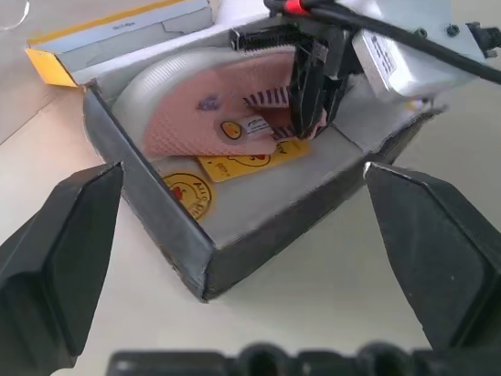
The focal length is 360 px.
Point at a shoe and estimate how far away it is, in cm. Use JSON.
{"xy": [207, 102], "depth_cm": 23.5}
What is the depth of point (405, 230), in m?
0.083
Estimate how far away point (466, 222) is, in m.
0.066
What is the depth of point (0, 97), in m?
0.262
